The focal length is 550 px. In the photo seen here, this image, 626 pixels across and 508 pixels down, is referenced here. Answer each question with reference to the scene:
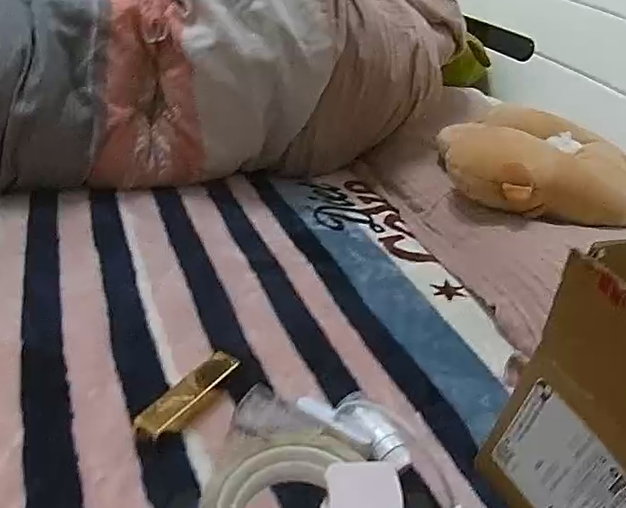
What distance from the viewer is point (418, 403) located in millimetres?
388

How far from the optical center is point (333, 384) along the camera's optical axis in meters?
0.385

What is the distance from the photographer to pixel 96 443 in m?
0.284

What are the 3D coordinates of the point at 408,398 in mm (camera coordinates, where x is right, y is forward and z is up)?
(71, 393, -105)

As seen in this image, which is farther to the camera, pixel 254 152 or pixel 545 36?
pixel 545 36

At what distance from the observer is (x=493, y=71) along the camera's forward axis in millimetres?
1099

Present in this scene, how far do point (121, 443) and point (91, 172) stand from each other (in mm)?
359

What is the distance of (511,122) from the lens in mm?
761

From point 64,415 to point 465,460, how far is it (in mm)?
265

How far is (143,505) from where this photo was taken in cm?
25.7

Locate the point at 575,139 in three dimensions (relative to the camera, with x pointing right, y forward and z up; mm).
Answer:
(373, 721, 180)

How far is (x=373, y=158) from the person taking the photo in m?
0.786

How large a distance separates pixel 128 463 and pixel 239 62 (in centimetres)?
41.1

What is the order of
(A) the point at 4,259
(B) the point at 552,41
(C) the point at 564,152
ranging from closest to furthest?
1. (A) the point at 4,259
2. (C) the point at 564,152
3. (B) the point at 552,41

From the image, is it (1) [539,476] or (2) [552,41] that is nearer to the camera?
(1) [539,476]

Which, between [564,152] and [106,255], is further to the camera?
[564,152]

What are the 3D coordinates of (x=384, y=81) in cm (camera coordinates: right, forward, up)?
(8.6, 65.1, 21.4)

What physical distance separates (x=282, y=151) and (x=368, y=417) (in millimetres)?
416

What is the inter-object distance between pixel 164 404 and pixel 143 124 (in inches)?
14.05

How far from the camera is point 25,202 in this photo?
529mm

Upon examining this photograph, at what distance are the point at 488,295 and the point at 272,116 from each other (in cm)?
30.3

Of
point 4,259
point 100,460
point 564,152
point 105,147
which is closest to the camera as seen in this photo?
point 100,460

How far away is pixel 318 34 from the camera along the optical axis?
1.844 ft
